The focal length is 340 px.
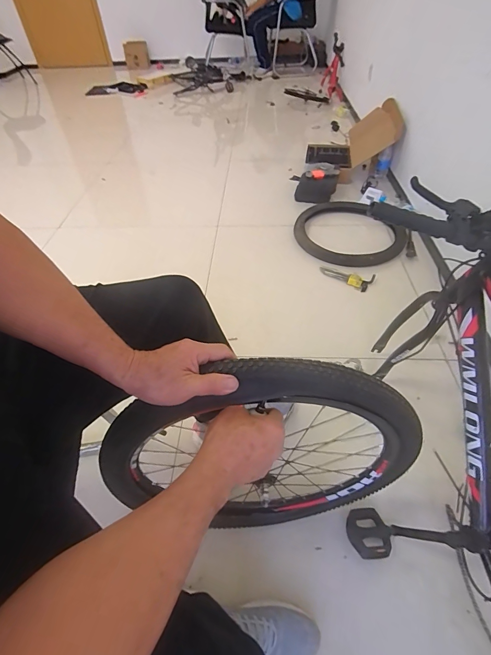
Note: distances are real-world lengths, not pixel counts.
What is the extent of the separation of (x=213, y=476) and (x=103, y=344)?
0.184 metres

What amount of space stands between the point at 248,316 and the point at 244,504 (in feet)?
2.593

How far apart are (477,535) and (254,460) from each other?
1.687 feet

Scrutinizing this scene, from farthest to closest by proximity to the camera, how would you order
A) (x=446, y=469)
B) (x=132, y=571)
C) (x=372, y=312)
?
1. (x=372, y=312)
2. (x=446, y=469)
3. (x=132, y=571)

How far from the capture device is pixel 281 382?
0.408 m

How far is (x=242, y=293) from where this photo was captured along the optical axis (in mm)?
1470

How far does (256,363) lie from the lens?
0.411 m

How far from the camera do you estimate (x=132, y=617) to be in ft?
0.717

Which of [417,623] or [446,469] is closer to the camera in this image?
[417,623]

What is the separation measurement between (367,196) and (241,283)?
2.696 feet

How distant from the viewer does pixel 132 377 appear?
389 millimetres

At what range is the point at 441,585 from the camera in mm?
692

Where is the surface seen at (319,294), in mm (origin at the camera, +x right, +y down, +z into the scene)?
(296, -132, 1350)

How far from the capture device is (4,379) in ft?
1.213

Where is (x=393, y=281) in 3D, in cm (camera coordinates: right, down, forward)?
(55.2, -17.3, 127.2)

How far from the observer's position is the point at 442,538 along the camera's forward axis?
616 mm

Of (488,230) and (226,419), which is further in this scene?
(488,230)

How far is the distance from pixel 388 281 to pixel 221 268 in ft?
2.309

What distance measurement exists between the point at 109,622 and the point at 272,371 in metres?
0.262

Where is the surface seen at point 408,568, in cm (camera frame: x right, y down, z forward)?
(34.9, 51.6, 73.0)

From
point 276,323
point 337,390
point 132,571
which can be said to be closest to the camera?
point 132,571

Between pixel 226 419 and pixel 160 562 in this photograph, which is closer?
pixel 160 562

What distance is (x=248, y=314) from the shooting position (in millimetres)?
1416
